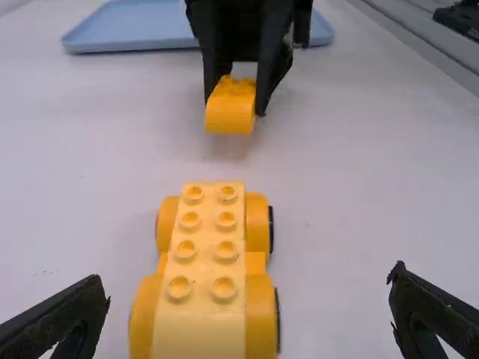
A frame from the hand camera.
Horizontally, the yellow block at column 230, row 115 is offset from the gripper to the left.
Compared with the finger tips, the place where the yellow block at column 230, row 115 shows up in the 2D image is higher.
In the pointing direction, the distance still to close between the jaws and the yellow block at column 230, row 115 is 5.0 in.
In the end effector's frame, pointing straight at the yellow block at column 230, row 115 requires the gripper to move up.
